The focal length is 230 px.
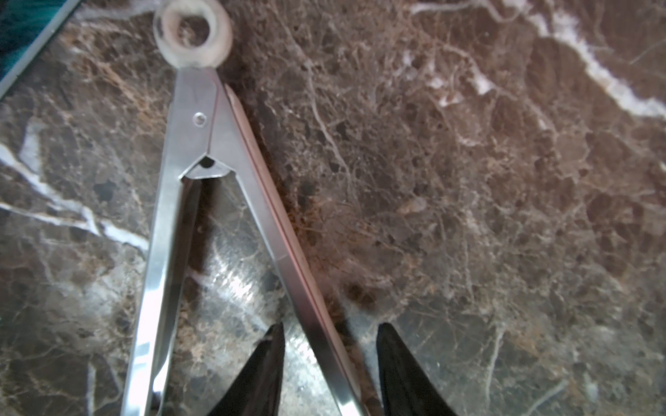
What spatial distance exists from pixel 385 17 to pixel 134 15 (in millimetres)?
97

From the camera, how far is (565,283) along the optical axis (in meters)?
0.109

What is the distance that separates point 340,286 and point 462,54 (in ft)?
0.345

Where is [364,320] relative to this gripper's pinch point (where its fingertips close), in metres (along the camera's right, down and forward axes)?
(0.017, 0.000, 0.010)

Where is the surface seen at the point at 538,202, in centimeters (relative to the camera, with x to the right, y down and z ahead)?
(9.5, 0.0, 10.4)

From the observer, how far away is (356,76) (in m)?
0.095

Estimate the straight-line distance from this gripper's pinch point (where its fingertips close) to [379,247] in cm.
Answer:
4.0

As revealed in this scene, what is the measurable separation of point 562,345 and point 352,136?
0.138 meters

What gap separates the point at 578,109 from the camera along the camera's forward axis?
0.331 ft

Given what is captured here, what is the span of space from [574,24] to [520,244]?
0.293ft

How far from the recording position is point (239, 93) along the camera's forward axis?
93 mm

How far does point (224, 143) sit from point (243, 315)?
70 mm

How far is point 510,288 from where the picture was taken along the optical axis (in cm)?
10.8

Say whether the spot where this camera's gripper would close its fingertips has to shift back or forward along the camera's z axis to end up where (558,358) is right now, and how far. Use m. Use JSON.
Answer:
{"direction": "forward", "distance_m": 0.018}

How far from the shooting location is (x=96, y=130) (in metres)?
0.092

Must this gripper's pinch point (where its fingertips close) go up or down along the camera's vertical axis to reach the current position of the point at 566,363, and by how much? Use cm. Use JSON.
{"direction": "down", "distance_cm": 2.3}

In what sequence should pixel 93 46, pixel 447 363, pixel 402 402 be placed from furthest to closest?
pixel 447 363 → pixel 93 46 → pixel 402 402

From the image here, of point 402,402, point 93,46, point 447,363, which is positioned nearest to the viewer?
point 402,402

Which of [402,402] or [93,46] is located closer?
[402,402]

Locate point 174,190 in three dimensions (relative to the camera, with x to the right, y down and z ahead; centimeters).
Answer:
(-5.0, -0.3, 7.7)

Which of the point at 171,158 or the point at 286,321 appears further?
the point at 286,321

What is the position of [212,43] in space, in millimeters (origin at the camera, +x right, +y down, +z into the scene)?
(-37, -48, 76)

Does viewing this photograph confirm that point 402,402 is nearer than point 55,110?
Yes

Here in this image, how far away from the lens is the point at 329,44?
9.3 cm

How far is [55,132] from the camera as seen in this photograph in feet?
0.300

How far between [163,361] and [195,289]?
0.096 feet

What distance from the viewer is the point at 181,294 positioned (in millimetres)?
92
